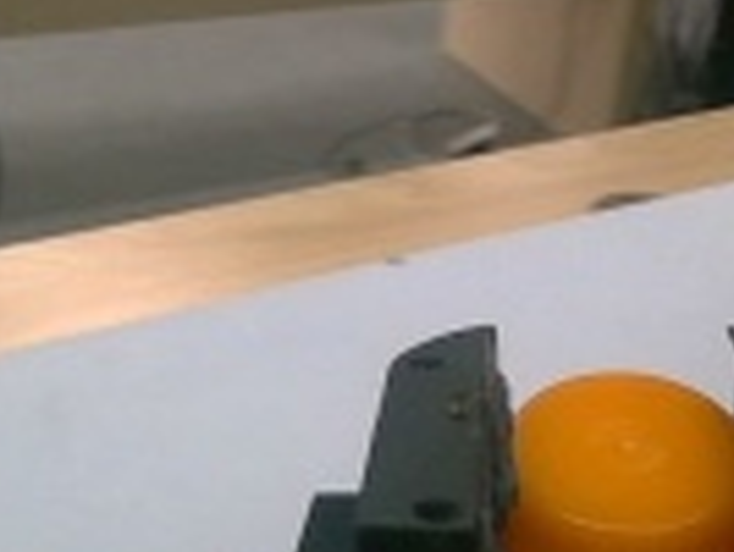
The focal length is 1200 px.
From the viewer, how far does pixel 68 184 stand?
6.288 ft

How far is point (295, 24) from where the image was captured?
2.542 meters

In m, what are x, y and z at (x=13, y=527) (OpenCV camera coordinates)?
(-0.102, 0.074, 0.355)

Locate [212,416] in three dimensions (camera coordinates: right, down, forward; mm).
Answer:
(-50, 47, 401)

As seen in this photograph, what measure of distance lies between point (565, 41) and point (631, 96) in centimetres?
14.0

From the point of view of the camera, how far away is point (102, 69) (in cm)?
230.8

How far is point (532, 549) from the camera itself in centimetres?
9.5

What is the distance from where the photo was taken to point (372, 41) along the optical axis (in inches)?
98.09

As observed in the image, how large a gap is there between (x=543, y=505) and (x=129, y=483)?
0.963 feet

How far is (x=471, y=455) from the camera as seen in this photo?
87mm

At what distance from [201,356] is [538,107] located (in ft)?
5.790

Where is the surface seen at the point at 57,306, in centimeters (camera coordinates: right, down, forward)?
(-11.9, 1.3, 48.7)

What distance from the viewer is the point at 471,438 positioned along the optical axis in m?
0.089

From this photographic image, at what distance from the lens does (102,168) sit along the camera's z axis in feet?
6.465

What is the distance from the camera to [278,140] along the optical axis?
2.092m
